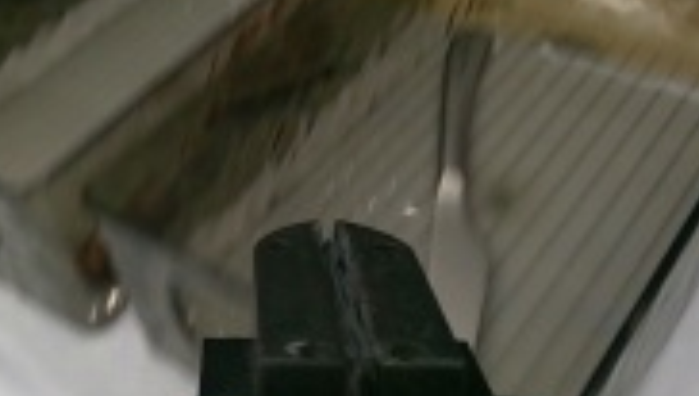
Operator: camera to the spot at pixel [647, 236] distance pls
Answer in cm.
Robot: 32.1 centimetres
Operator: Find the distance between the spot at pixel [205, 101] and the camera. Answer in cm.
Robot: 30.5 centimetres
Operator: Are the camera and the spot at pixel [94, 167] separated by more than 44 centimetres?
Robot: no
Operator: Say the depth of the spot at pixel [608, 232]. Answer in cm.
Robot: 32.3 centimetres
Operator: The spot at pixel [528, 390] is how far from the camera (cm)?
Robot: 27.7 centimetres
